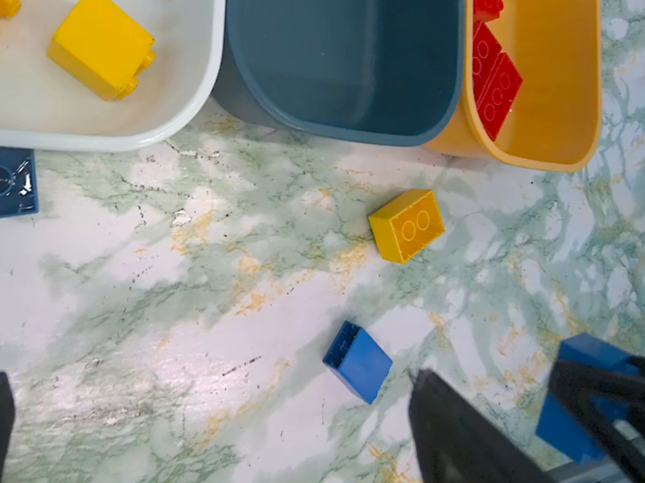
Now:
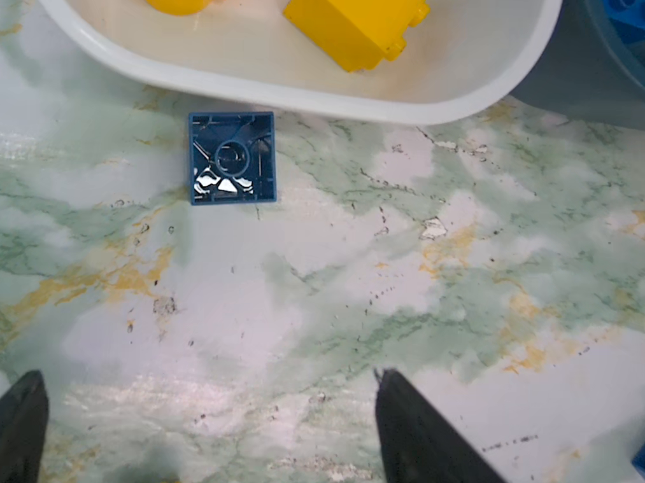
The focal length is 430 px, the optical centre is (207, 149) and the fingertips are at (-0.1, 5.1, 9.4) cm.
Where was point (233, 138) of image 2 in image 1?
out of view
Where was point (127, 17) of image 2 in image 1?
out of view
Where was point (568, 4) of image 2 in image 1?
[227, 63]
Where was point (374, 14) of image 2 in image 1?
[109, 63]
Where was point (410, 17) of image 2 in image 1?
[139, 63]
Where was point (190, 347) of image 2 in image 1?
out of view
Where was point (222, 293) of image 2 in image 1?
[2, 293]
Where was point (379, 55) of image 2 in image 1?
[117, 92]
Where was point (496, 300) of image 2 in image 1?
[229, 265]
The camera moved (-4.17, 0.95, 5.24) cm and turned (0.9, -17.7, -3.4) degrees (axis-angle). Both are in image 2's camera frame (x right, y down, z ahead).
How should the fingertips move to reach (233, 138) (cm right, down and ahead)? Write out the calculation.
Same point in image 1: out of view, so can't triangulate
Depth by eye ≈ 16.0 cm
Right of the camera = (x − centre x) × depth / focal length = (233 − 207) × 16.0 / 430 = 1.0 cm
Down from the camera = (y − centre y) × depth / focal length = (138 − 149) × 16.0 / 430 = -0.4 cm
From the fingertips = (right, down, depth) − fingertips = (1.0, -0.4, 16.0) − (-0.1, 5.1, 9.4) = (1.1, -5.5, 6.6) cm
Between the fingers? no
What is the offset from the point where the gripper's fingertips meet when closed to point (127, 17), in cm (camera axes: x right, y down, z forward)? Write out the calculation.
Same point in image 1: out of view, so can't triangulate
Depth by eye ≈ 17.6 cm
Right of the camera ≈ -3.3 cm
Down from the camera ≈ -5.1 cm
From the fingertips = (right, down, depth) − fingertips = (-3.3, -5.1, 17.6) − (-0.1, 5.1, 9.4) = (-3.2, -10.2, 8.2) cm
Between the fingers? no
